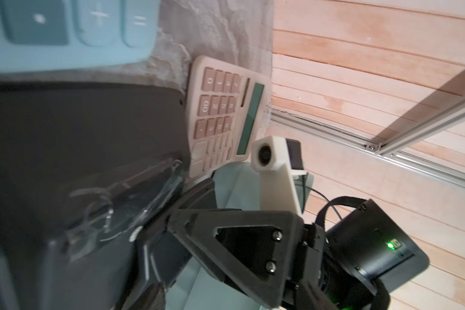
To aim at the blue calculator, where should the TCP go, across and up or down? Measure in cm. left: 6.2 and up: 9.6
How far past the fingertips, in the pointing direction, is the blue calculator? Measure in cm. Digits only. 0.6
